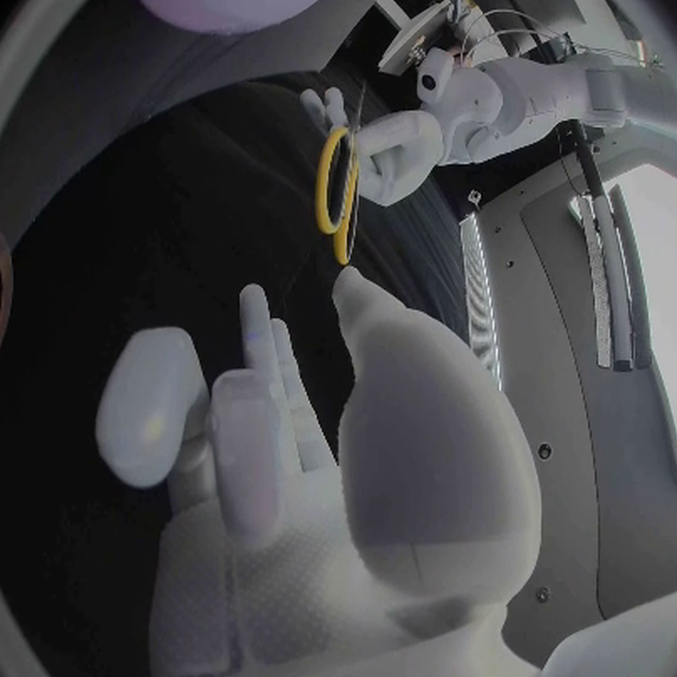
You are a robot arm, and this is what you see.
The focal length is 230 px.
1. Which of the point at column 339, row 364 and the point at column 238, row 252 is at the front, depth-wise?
The point at column 238, row 252.
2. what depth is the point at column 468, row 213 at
~250.2cm.
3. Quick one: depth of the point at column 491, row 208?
~218.8cm.
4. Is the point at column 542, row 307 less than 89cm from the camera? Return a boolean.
False
